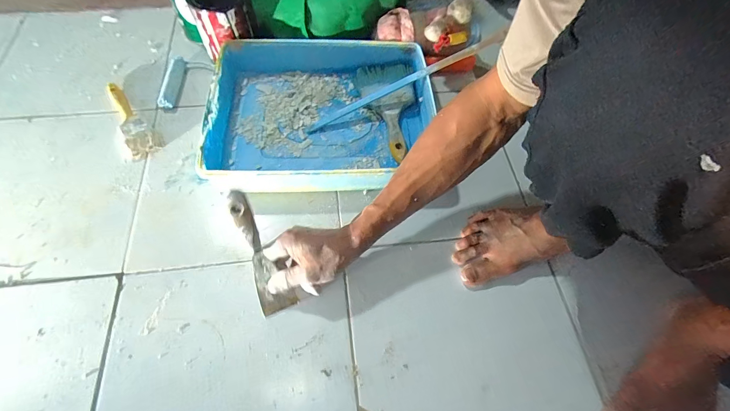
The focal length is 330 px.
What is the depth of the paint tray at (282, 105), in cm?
54.7
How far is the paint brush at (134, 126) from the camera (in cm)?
55.8
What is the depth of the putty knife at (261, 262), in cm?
41.5
